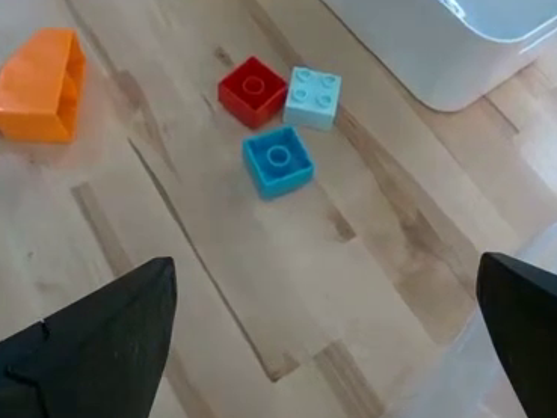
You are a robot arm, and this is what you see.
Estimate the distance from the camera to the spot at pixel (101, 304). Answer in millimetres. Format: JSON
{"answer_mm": 82}
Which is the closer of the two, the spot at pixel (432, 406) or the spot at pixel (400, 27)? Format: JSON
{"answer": "spot at pixel (432, 406)"}
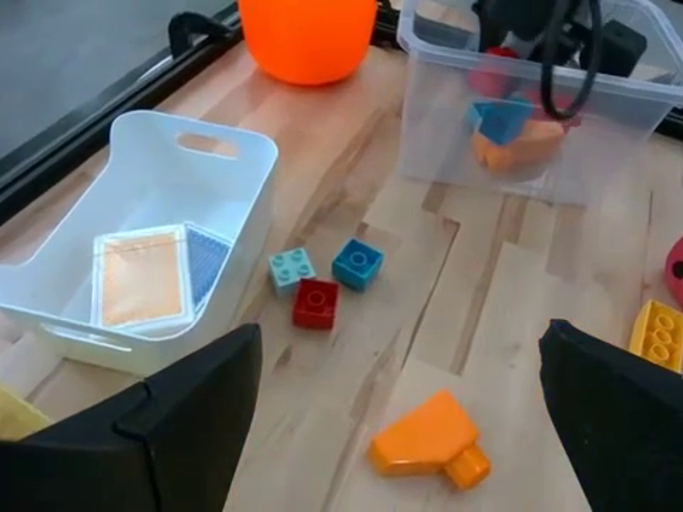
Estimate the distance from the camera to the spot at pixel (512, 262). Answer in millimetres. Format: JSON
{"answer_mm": 421}
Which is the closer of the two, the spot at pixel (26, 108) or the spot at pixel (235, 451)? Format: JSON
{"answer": "spot at pixel (235, 451)"}
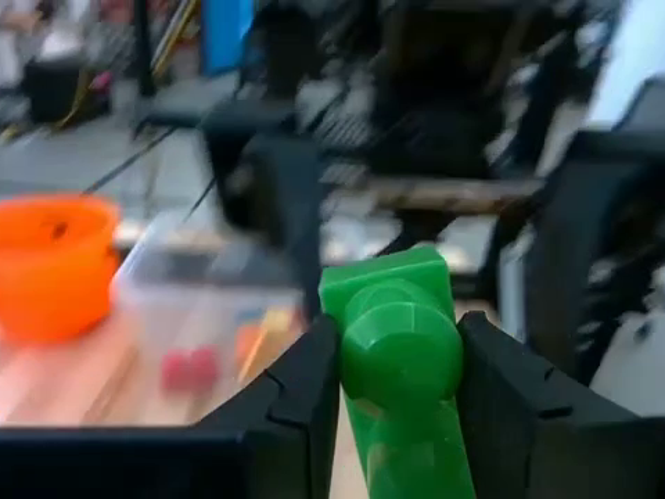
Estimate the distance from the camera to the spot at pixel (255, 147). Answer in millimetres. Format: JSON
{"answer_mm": 166}
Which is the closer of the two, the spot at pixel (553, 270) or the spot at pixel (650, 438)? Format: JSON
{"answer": "spot at pixel (650, 438)"}
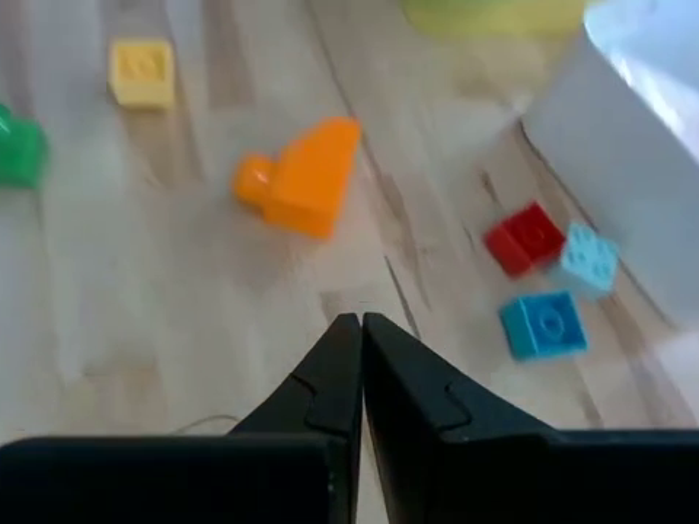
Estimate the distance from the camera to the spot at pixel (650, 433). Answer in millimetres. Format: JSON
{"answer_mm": 37}
